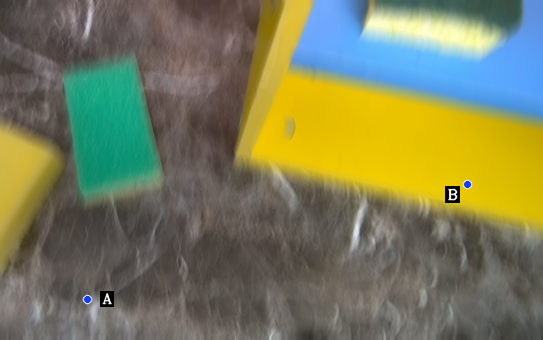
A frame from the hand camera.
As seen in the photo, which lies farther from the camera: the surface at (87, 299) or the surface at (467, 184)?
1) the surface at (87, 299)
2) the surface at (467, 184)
2)
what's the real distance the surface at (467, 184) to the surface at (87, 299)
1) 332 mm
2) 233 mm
1)
